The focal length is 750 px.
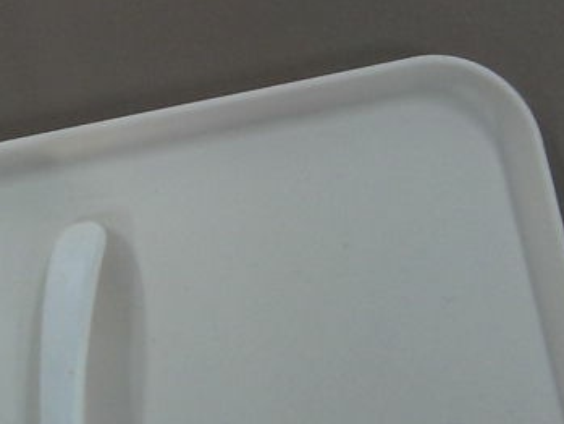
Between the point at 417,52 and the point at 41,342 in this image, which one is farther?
the point at 417,52

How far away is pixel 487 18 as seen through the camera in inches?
10.41

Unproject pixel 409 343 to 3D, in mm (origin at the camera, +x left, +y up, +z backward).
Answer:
(-42, -43, -260)

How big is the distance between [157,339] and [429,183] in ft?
0.343

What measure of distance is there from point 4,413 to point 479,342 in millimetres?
159

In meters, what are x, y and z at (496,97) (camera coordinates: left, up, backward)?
(-0.071, 0.038, -0.258)

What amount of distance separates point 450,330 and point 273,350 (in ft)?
0.193

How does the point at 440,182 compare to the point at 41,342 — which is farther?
the point at 440,182

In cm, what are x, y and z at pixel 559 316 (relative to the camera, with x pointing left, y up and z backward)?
(-9.1, -3.4, -26.5)

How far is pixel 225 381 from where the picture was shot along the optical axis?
253 millimetres

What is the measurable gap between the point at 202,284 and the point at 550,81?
0.137 metres

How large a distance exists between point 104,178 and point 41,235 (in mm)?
28

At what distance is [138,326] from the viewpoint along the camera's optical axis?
0.249 meters

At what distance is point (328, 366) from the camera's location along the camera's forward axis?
25.7 cm

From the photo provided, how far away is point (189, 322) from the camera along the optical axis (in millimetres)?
251

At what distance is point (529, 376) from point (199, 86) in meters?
0.146

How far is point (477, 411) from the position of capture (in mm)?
262

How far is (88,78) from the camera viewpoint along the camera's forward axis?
0.814 feet

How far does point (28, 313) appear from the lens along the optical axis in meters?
0.245

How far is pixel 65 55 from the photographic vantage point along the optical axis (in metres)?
0.247
